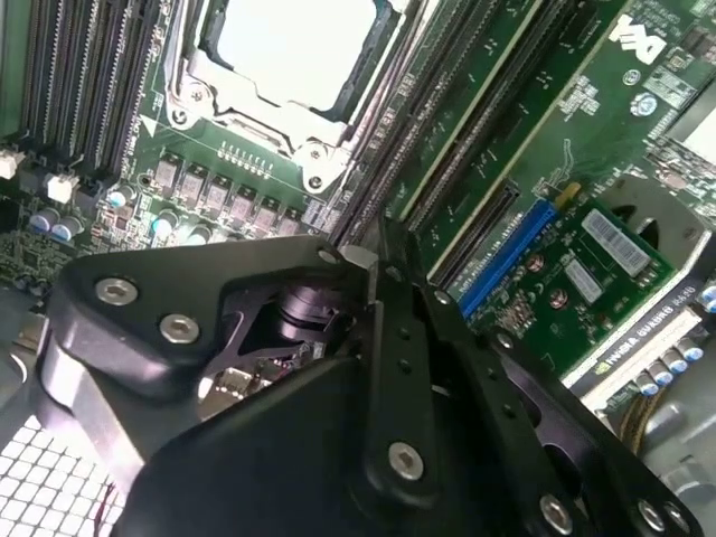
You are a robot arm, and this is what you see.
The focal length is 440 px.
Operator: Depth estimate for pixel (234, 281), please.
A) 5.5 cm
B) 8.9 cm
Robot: B
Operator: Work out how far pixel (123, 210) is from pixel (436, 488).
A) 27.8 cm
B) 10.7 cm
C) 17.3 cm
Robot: C
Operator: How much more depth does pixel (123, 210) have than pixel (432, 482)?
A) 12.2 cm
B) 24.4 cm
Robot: A
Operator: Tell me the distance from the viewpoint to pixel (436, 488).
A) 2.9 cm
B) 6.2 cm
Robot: B
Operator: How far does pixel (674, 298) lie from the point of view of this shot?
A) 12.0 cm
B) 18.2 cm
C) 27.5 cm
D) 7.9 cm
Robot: A
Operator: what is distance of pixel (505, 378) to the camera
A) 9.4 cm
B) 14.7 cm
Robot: A
